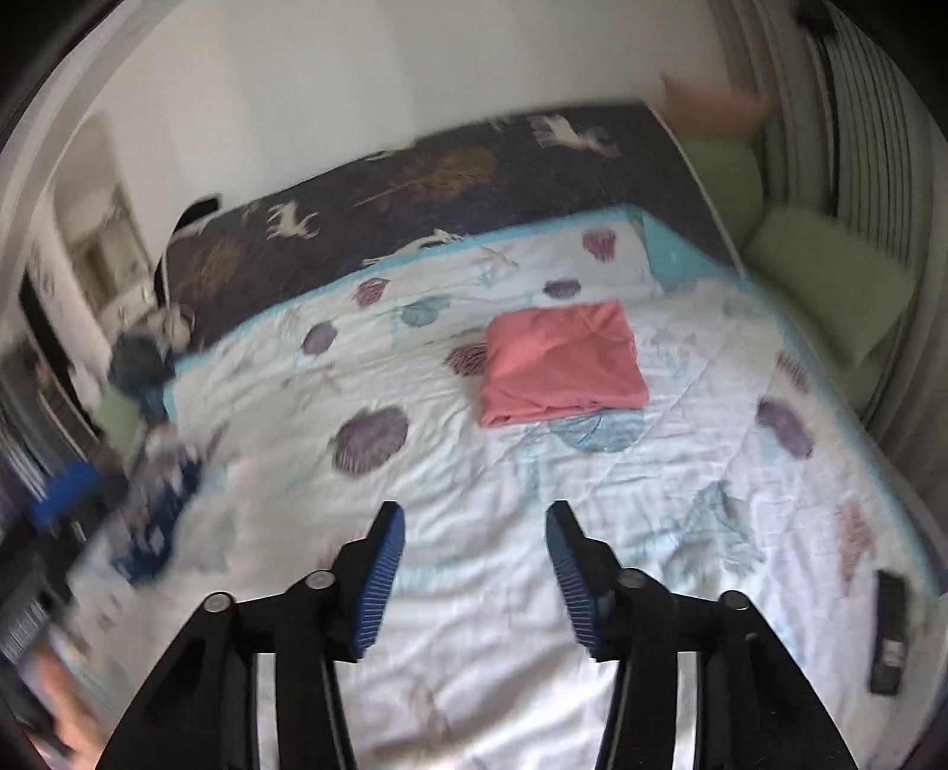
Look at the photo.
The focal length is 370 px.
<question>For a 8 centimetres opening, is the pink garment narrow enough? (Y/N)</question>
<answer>N</answer>
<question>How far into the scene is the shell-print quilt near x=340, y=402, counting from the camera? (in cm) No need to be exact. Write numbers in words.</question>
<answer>Fifty centimetres</answer>
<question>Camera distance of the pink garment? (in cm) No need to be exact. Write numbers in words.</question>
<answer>Forty centimetres</answer>
